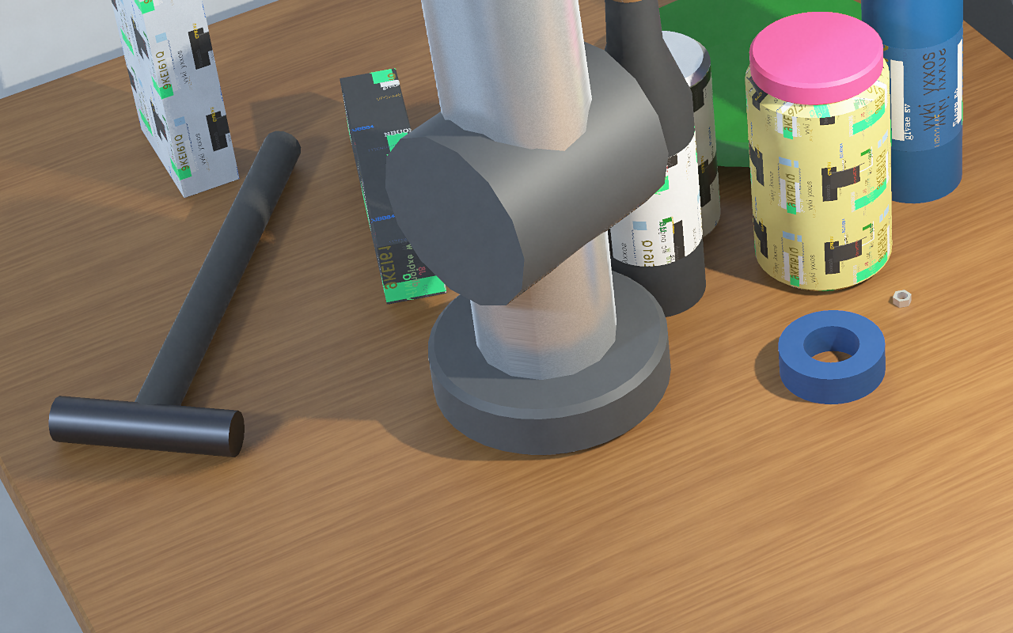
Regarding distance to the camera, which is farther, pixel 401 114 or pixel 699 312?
pixel 401 114

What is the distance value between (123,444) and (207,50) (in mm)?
278

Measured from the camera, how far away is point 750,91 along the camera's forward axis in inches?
61.03

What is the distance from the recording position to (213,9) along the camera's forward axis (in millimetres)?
1972

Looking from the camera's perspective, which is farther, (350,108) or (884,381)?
(350,108)

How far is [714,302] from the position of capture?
1.616m

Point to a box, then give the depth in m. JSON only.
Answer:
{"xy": [370, 147], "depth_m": 1.695}

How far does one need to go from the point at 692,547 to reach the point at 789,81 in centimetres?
27.0

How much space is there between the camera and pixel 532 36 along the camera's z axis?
1.387m

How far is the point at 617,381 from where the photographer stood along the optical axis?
1517 mm

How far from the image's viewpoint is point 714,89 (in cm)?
177.7

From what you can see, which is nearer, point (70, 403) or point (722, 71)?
point (70, 403)

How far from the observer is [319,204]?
1732 millimetres

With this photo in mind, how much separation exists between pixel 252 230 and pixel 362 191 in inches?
3.02

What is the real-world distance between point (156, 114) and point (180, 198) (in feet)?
0.185

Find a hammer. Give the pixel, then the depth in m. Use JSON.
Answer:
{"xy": [189, 338], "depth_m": 1.604}

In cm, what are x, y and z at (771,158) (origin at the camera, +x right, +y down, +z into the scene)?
(15.2, -9.1, 155.9)

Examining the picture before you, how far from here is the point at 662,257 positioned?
5.188 feet

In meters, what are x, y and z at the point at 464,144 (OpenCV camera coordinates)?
(-0.022, -0.090, 1.418)
